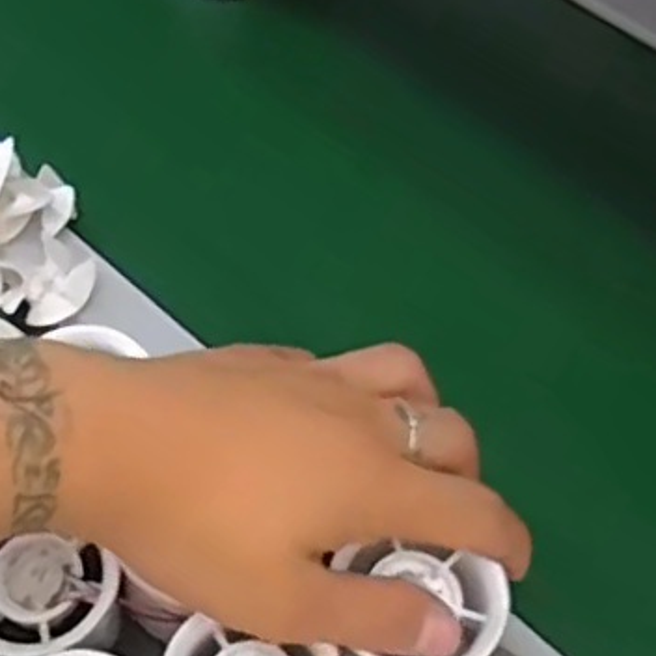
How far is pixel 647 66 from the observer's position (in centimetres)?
76.3

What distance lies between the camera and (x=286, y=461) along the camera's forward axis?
0.322 meters

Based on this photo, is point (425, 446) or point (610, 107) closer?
point (425, 446)

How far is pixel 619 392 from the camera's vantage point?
77.9 centimetres

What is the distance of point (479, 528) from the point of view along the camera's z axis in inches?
13.95

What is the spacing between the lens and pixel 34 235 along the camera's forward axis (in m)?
0.470

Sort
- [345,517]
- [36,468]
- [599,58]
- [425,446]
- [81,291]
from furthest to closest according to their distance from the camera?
[599,58] > [81,291] > [425,446] > [345,517] > [36,468]

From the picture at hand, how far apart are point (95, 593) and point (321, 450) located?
9.6 centimetres

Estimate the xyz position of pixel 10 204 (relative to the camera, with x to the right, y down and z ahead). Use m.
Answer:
(-0.142, -0.055, 0.472)

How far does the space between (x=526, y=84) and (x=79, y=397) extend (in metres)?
0.553

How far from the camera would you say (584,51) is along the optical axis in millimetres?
768

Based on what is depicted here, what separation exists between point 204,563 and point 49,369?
71 millimetres

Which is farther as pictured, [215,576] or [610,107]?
[610,107]

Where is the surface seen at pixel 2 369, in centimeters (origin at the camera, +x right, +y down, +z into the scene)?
(-9.3, 1.2, 30.3)

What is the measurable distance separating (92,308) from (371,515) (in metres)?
0.185

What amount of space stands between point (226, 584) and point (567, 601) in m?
0.480

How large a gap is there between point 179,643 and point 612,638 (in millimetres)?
453

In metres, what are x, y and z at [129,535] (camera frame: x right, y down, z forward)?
(-0.055, 0.058, 0.301)

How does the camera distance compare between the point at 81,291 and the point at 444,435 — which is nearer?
the point at 444,435

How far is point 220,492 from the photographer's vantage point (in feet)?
1.013

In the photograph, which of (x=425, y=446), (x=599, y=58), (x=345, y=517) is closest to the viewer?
(x=345, y=517)

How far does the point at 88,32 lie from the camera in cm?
99.2

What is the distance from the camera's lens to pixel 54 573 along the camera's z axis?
36.1 cm
